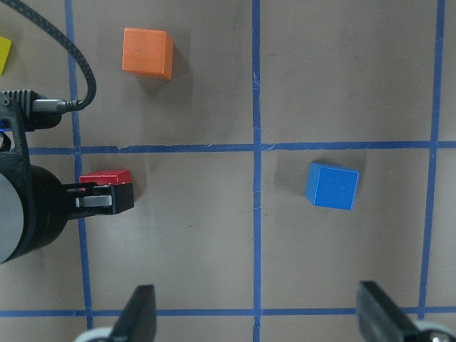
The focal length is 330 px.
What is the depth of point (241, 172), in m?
0.451
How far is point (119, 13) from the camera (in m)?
0.425
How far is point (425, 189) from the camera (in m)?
0.451
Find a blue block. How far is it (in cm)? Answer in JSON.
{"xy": [331, 183], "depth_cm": 40.0}
